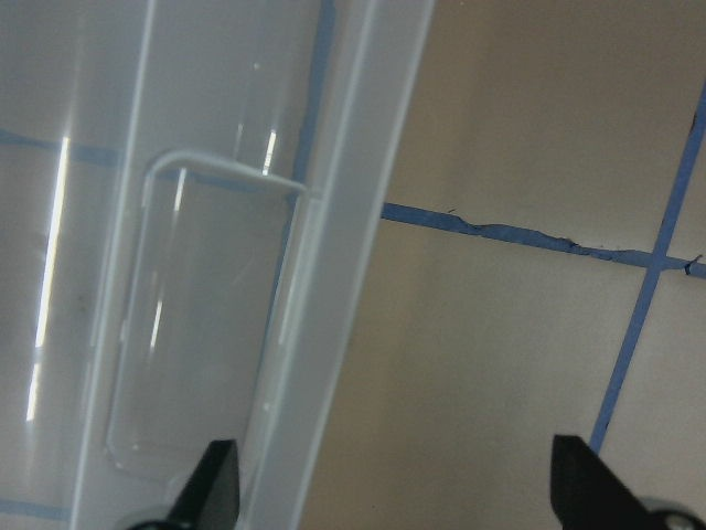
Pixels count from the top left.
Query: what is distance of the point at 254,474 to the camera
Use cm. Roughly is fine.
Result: The point at 254,474 sits about 35 centimeters away.
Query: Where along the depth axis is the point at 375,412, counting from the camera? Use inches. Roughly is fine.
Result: It's about 14 inches away.
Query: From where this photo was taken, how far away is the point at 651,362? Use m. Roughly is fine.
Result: The camera is 0.35 meters from the point at 651,362.
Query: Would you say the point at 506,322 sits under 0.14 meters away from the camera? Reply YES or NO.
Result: NO.
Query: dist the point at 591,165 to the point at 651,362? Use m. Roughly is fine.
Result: Just about 0.15 meters.
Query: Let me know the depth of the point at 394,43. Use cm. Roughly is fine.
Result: 29 centimeters.
